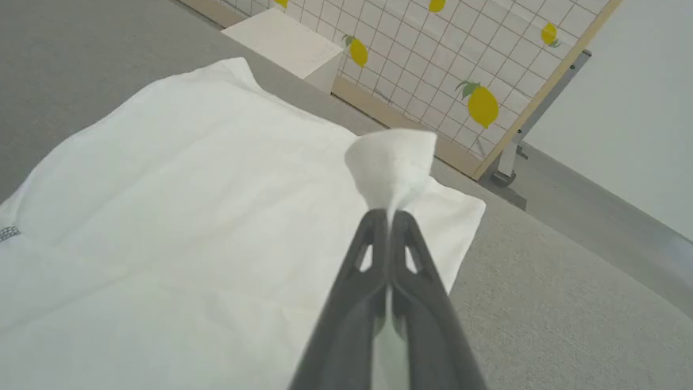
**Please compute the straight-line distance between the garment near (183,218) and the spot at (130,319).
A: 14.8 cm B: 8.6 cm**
B: 8.6 cm

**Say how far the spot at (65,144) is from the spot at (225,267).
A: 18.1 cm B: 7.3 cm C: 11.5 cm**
A: 18.1 cm

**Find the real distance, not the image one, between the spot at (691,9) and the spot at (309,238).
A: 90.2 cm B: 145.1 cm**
A: 90.2 cm

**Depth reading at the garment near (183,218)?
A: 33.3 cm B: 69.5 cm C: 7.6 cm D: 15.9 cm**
A: 33.3 cm

